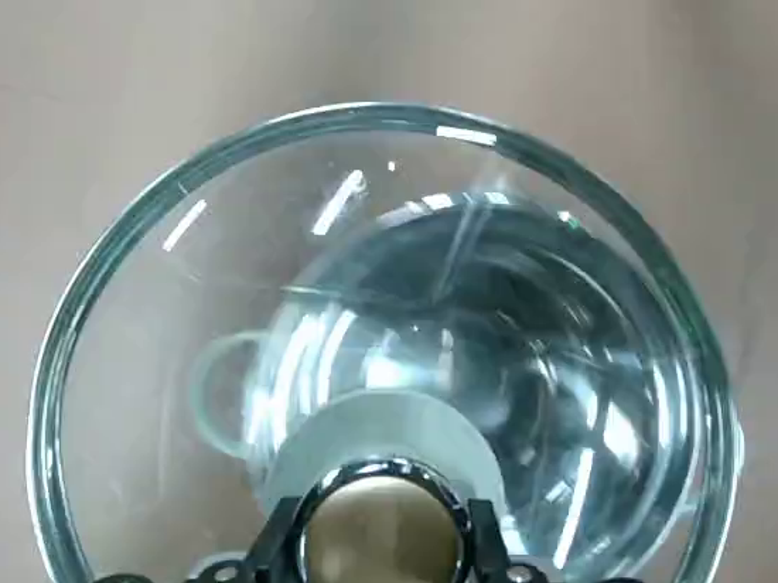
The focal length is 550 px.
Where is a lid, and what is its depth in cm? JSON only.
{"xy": [385, 251], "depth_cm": 24.3}
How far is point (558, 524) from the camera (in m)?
0.242
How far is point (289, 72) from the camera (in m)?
0.396
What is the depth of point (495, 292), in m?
0.247
